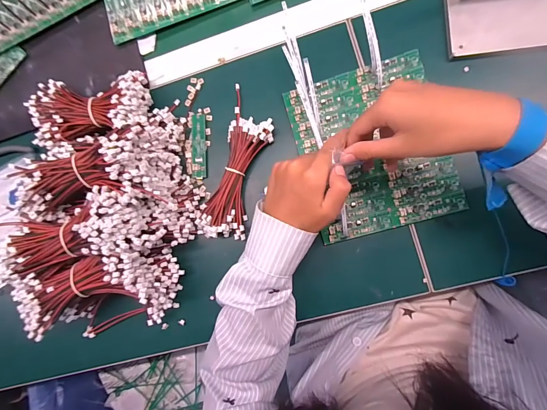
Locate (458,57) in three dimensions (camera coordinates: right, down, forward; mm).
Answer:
(216, -172, 376)

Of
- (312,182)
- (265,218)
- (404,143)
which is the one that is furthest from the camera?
(265,218)

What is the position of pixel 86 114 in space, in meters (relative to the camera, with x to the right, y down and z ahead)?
(-0.244, -0.119, 0.403)

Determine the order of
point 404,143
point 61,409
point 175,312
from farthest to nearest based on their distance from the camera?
point 61,409 > point 175,312 > point 404,143

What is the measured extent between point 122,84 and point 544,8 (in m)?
0.492

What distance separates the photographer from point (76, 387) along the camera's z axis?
0.648 meters

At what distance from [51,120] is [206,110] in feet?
0.657

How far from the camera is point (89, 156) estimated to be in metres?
0.334

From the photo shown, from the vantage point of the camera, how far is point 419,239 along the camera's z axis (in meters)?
0.388

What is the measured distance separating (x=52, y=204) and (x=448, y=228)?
45.9 centimetres

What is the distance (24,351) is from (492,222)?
0.618 m

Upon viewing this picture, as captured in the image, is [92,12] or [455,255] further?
[92,12]

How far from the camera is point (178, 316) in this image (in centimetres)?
40.8

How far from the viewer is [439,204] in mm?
371

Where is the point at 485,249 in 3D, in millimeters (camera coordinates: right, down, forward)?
(237, 51, 362)

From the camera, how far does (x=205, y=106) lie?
41.9 cm

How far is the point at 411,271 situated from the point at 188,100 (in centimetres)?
35.7

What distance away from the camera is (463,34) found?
37.0 cm

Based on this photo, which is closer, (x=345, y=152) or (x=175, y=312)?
(x=345, y=152)

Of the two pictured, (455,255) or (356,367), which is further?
(356,367)

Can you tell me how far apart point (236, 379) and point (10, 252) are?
0.285 meters

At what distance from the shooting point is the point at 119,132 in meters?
0.335

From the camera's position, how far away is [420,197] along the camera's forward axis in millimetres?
374
